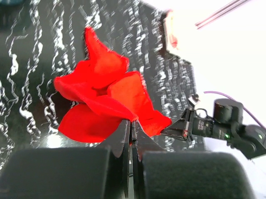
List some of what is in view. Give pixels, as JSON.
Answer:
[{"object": "cloth", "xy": [99, 95]}]

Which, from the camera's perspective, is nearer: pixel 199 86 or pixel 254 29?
pixel 254 29

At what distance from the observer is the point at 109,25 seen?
1.996ft

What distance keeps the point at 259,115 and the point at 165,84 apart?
1.450 ft

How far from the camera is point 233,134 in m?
0.43

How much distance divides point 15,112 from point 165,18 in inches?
30.41

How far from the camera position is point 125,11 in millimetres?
672

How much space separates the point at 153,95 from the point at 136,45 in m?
0.22

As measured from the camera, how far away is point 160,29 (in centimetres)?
80.1

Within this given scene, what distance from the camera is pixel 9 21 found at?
1.357ft

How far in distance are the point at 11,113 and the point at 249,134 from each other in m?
0.59

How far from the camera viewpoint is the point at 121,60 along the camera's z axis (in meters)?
0.59

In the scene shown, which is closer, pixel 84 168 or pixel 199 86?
pixel 84 168

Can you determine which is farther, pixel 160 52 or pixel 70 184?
pixel 160 52

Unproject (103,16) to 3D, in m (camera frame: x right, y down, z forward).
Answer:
(-0.110, -0.317, 0.601)

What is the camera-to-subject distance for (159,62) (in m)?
0.74

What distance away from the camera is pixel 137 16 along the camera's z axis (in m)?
0.71

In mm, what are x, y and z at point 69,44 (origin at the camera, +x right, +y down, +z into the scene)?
(-198, -176, 501)
